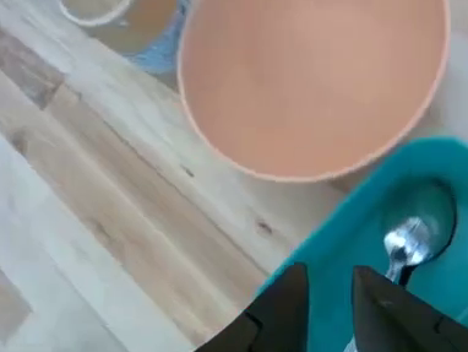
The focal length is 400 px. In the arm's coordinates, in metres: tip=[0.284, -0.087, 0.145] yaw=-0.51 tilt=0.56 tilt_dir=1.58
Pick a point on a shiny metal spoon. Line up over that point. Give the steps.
Shiny metal spoon: at (407, 241)
Where the gripper would land: (383, 268)
Gap right in the image ≈ 0.017 m
Gap up in the image ≈ 0.017 m
Image right, in the arm's axes = (cos(yaw), sin(yaw)) = (cos(-0.51), sin(-0.51)) = (0.873, -0.488)
Image up, in the arm's axes = (-sin(yaw), cos(yaw)) = (0.488, 0.873)
Move = gap right × image right + gap up × image up = 0.017 × (0.873, -0.488) + 0.017 × (0.488, 0.873) = (0.023, 0.007) m
New position = tip + move = (0.284, -0.087) + (0.023, 0.007) = (0.307, -0.080) m
Distance to move = √(0.023² + 0.007²) = 0.024 m
Lined up before the move (within 0.02 m)? 0.024 ≥ 0.02, so no
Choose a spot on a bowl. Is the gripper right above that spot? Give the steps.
Bowl: at (311, 69)
Where the gripper would land: (383, 268)
Gap right in the image ≈ -0.044 m
Gap up in the image ≈ 0.137 m
Image right, in the arm's axes = (cos(yaw), sin(yaw)) = (cos(-0.51), sin(-0.51)) = (0.873, -0.488)
Image up, in the arm's axes = (-sin(yaw), cos(yaw)) = (0.488, 0.873)
Move = gap right × image right + gap up × image up = -0.044 × (0.873, -0.488) + 0.137 × (0.488, 0.873) = (0.028, 0.141) m
New position = tip + move = (0.284, -0.087) + (0.028, 0.141) = (0.312, 0.054) m
Distance to move = √(0.028² + 0.141²) = 0.144 m
Lined up (within 0.02 m)? 0.144 ≥ 0.02, so no
